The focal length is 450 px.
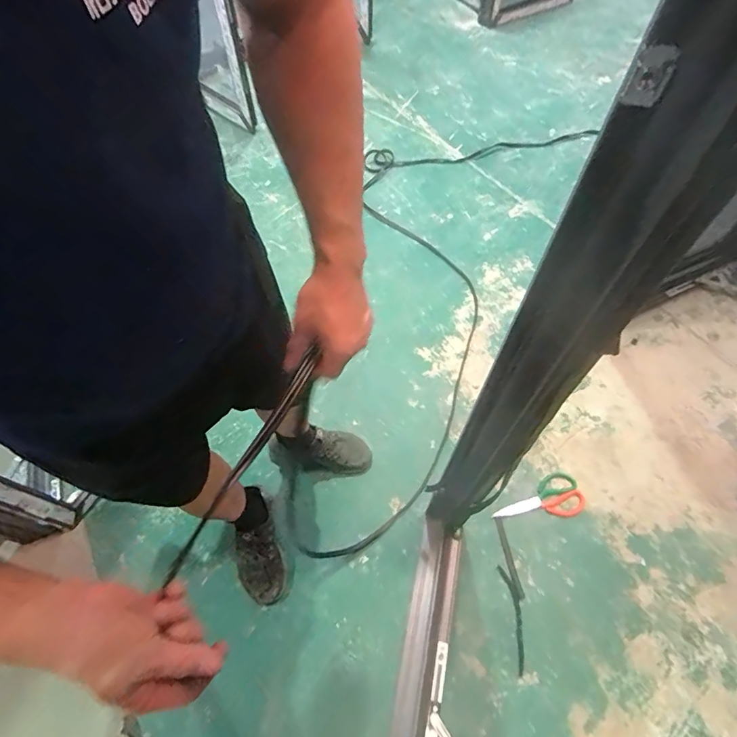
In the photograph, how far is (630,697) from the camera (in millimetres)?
951

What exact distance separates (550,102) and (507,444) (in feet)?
6.982

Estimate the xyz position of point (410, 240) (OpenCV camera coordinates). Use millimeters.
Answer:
(152, -468, 1652)

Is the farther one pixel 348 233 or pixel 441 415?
pixel 441 415

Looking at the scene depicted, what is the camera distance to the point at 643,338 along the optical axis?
1434mm

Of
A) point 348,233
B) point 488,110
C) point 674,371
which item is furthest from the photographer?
point 488,110

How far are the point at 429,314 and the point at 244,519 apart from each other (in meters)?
0.851

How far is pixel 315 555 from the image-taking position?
106.0cm

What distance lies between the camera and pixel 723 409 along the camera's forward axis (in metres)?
1.283

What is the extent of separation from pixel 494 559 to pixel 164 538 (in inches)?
32.21

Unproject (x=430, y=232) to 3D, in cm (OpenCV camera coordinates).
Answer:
(23.2, -51.1, 169.6)

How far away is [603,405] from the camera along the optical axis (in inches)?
52.24

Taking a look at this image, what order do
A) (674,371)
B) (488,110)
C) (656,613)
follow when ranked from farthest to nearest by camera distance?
(488,110)
(674,371)
(656,613)

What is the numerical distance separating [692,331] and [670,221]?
135.1 cm

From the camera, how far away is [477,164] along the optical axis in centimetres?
187.9

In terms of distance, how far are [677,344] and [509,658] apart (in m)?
1.047

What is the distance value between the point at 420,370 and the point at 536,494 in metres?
0.477

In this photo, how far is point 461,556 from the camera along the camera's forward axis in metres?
1.113

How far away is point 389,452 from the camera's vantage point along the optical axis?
49.65 inches

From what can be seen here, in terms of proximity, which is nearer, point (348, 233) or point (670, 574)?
point (348, 233)

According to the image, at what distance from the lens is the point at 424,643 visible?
1000 mm

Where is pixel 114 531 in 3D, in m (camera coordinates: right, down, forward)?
(-0.635, 0.408, 1.135)

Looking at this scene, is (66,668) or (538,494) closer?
(66,668)
